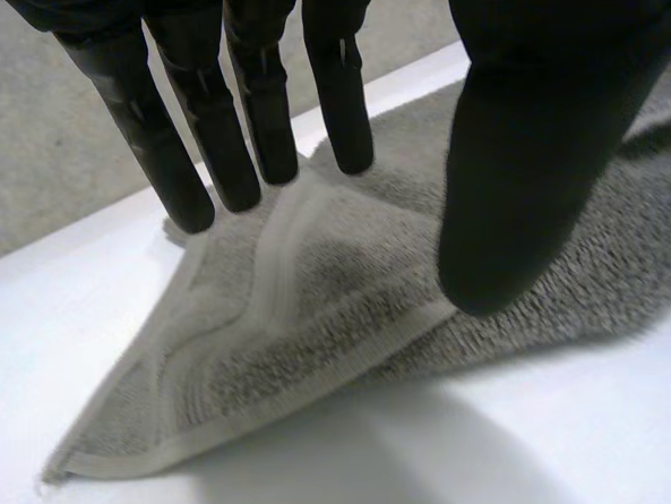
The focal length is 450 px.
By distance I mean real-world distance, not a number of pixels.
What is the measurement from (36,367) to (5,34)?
453 mm

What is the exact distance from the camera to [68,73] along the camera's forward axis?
562mm

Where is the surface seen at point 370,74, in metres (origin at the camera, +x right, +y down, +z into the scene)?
(0.061, -0.308, 0.773)

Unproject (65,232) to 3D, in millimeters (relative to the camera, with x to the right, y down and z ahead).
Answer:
(-353, -25, 574)

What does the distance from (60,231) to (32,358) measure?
34.6cm

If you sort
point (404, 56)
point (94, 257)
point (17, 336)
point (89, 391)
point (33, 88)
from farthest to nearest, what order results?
1. point (404, 56)
2. point (33, 88)
3. point (94, 257)
4. point (17, 336)
5. point (89, 391)

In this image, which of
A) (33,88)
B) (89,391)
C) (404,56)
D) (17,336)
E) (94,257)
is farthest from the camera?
(404,56)

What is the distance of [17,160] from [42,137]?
0.042 metres

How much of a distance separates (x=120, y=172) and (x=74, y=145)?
0.065 metres

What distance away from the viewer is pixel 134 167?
62.9 centimetres

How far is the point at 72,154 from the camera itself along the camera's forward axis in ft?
1.930

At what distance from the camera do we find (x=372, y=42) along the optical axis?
0.759 metres

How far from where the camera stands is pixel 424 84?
65.9 centimetres

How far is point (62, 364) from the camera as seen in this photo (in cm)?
27.9

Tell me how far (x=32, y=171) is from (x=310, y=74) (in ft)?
1.392

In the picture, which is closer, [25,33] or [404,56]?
[25,33]

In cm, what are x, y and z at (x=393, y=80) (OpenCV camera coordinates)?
(9.5, -28.2, 73.6)

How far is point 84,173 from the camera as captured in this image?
60.1 centimetres

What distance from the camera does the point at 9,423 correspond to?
24.3 cm

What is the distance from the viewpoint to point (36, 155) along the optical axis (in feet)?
1.866

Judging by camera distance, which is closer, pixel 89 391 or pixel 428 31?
pixel 89 391

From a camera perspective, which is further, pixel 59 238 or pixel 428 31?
pixel 428 31

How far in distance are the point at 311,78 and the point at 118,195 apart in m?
0.349
